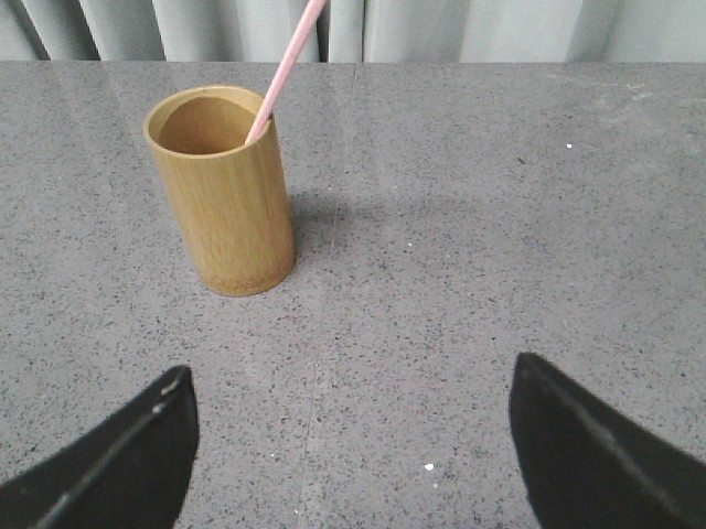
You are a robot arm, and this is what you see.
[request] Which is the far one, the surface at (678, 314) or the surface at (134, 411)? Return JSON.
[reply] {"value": "surface at (678, 314)"}
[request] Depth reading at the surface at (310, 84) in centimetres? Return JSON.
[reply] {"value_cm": 61.4}
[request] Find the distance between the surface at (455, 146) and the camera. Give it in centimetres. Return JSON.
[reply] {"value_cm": 52.8}
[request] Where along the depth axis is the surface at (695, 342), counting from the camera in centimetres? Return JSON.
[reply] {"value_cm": 36.6}
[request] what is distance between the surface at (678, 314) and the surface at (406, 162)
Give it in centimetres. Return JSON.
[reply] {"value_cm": 25.3}
